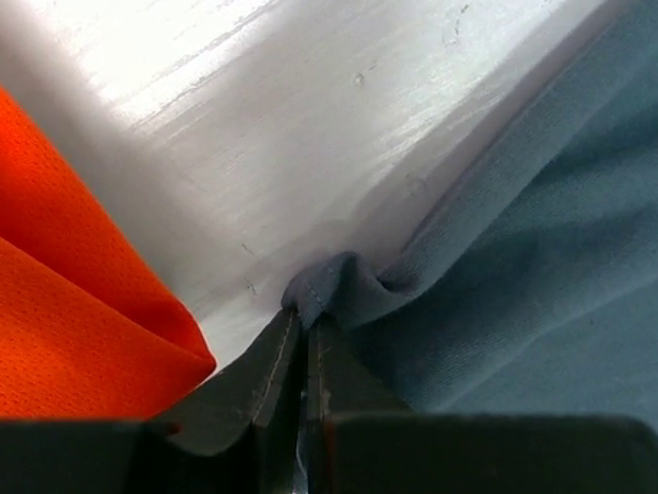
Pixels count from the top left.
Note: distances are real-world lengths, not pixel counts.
As the crow flies, point 297,396 to point 434,23 is 8 centimeters.
Checking point 78,0 against point 615,369, the farther from the camera turns out to be point 615,369.
From point 447,97 to point 314,190 it is 4 centimeters.
